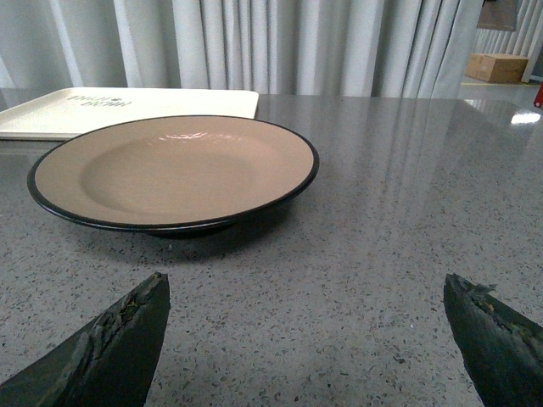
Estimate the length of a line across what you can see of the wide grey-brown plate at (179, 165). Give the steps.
True size ≈ 20.3 cm
Edge pixels: (28, 176), (315, 176)
Apparent size = 315 − 28 = 287 px
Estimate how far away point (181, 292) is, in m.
0.212
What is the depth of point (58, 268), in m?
0.231
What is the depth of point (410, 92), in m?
0.705
